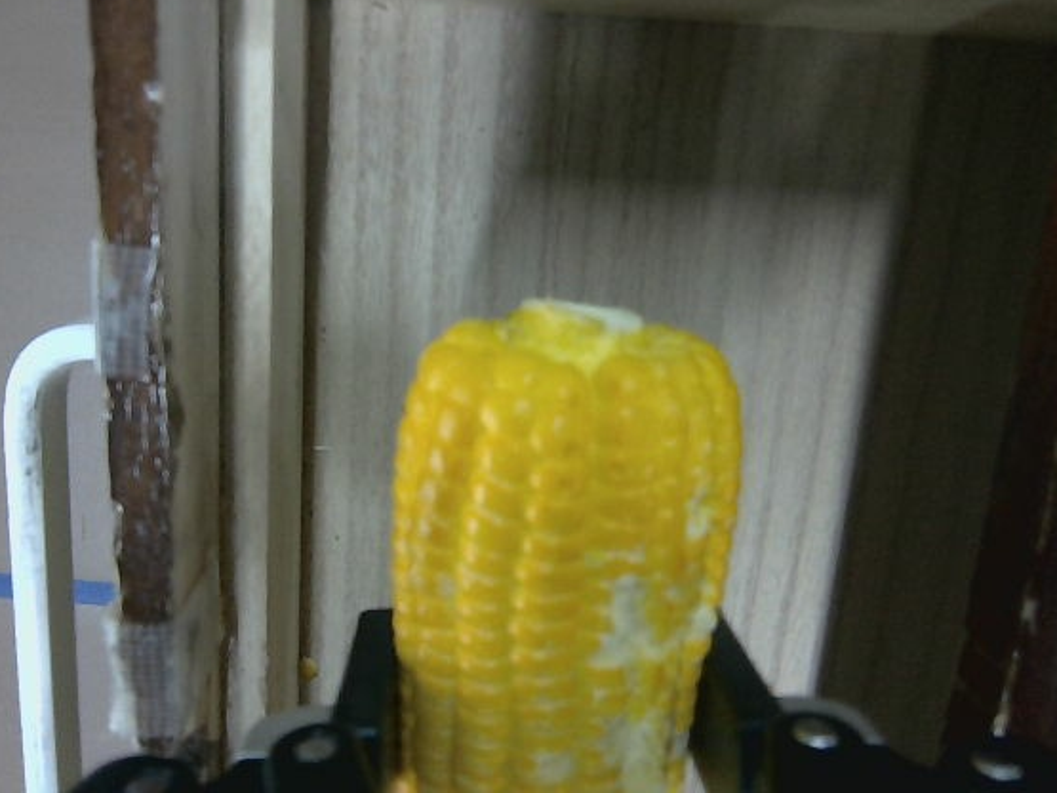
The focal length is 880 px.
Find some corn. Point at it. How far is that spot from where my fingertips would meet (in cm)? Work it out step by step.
Where the fingertips would meet: pixel (536, 656), depth ≈ 16.0 cm
Corn: pixel (570, 439), depth ≈ 12.0 cm
Ahead = object depth − fingertip depth = 12.0 − 16.0 = -4.0 cm
Right of the fingertips ≈ 0.2 cm
Down from the fingertips ≈ -4.4 cm
Straight-line distance = √(ahead² + right² + down²) = √((-4.0)² + 0.2² + (-4.4)²) = 5.9 cm
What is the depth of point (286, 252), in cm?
17.7
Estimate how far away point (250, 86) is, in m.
0.154
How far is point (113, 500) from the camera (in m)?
0.142
